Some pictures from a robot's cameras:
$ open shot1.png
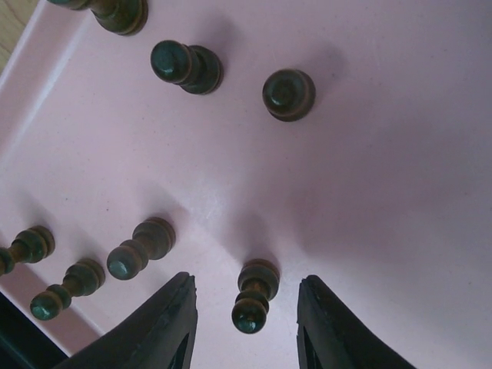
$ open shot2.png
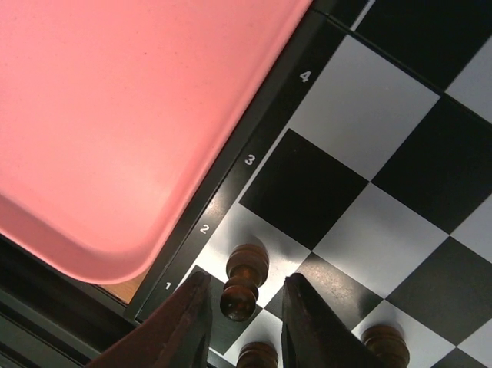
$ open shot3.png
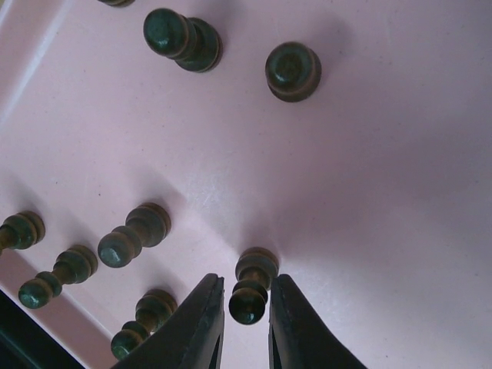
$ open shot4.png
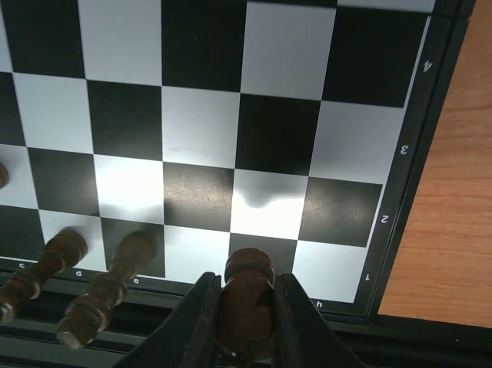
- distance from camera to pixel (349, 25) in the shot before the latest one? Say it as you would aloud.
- nine centimetres
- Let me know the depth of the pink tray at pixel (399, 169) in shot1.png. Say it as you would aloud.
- ten centimetres
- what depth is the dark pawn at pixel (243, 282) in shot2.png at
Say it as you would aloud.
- ten centimetres
